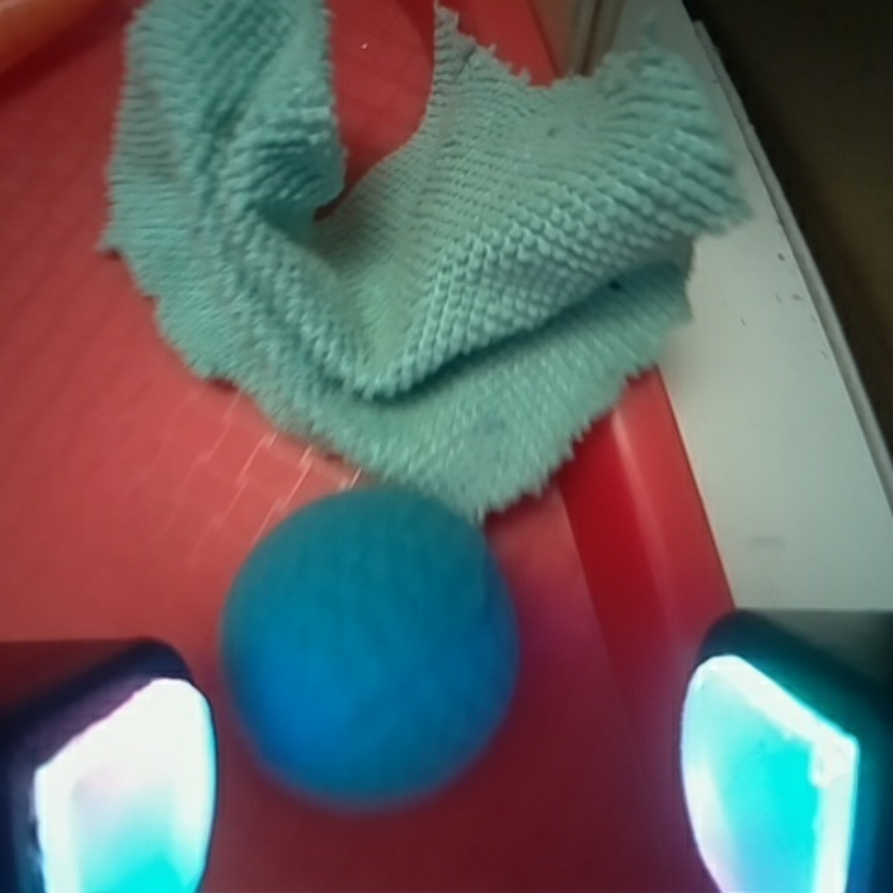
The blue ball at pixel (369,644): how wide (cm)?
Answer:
The blue ball at pixel (369,644): about 3.8 cm.
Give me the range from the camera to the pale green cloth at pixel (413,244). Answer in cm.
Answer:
About 9.3 cm from the camera.
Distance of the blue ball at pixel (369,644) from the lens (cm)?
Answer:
Looks like 7.0 cm.
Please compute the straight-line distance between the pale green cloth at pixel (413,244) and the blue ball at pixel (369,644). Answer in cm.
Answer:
5.9 cm
